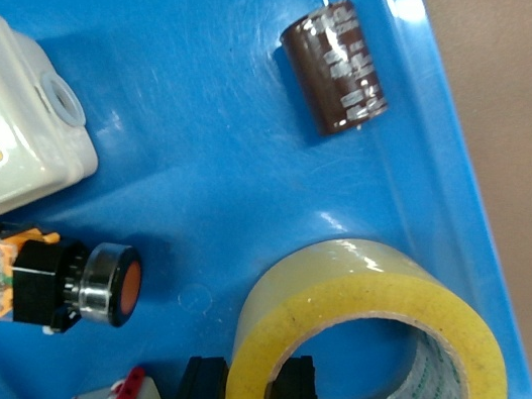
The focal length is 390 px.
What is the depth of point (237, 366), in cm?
14.0
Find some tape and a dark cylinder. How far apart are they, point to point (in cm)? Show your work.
Tape: pixel (332, 283), depth ≈ 13.5 cm
Dark cylinder: pixel (325, 45), depth ≈ 14.0 cm
Gap in the image plane ≈ 8.5 cm
Depth gap = 14.0 - 13.5 = 0.5 cm
Total distance = √(gap in the image plane² + depth gap²) = √(8.5² + 0.5²) = 8.5 cm
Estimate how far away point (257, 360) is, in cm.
14.0
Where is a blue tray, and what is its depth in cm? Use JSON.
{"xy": [217, 178], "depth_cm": 17.6}
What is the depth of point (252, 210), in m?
0.18
